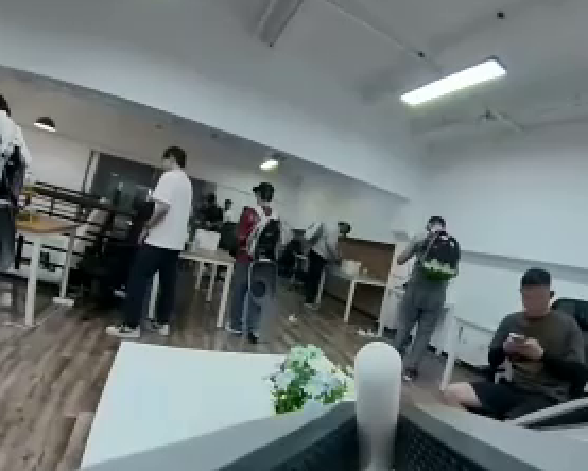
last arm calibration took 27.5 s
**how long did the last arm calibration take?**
27.5 s

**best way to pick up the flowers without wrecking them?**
gently, from low down, avoiding the petals

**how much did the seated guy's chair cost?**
can't tell from a photo

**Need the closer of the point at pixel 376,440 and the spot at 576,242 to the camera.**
The point at pixel 376,440 is in front.

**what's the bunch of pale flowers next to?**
It's next to the upright white rounded post at the front.

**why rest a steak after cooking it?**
Resting lets the juices settle so less runs out when you slice it.

